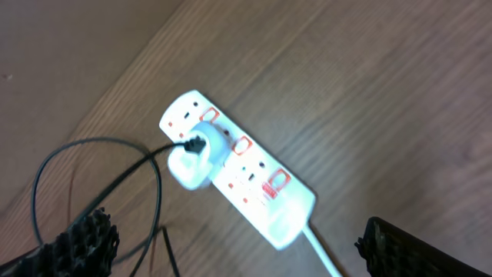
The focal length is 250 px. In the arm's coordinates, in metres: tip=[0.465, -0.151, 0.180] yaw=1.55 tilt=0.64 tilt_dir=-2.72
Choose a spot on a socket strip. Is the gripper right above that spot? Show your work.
Socket strip: pixel (270, 196)
Going straight down, the gripper lands at: (294, 195)
Error right in the image ≈ -0.023 m
Error up in the image ≈ -0.001 m
Image right, in the arm's axes = (cos(yaw), sin(yaw)) = (cos(1.55), sin(1.55)) = (0.021, 1.000)
Image up, in the arm's axes = (-sin(yaw), cos(yaw)) = (-1.000, 0.021)
Move = error right × image right + error up × image up = -0.023 × (0.021, 1.000) + (-0.001) × (-1.000, 0.021) = (0.001, -0.023) m
Goal = tip + move = (0.465, -0.151) + (0.001, -0.023) = (0.466, -0.174) m
Distance to move = √(0.001² + (-0.023)²) = 0.023 m
Lined up (within 0.02 m)? 0.023 ≥ 0.02, so no
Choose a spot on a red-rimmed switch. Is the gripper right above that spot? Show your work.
Red-rimmed switch: pixel (243, 143)
Going straight down, the gripper lands at: (294, 195)
Error right in the image ≈ -0.054 m
Error up in the image ≈ 0.054 m
Image right, in the arm's axes = (cos(yaw), sin(yaw)) = (cos(1.55), sin(1.55)) = (0.021, 1.000)
Image up, in the arm's axes = (-sin(yaw), cos(yaw)) = (-1.000, 0.021)
Move = error right × image right + error up × image up = -0.054 × (0.021, 1.000) + 0.054 × (-1.000, 0.021) = (-0.055, -0.053) m
Goal = tip + move = (0.465, -0.151) + (-0.055, -0.053) = (0.410, -0.204) m
Distance to move = √((-0.055)² + (-0.053)²) = 0.076 m
Lined up (within 0.02 m)? 0.076 ≥ 0.02, so no
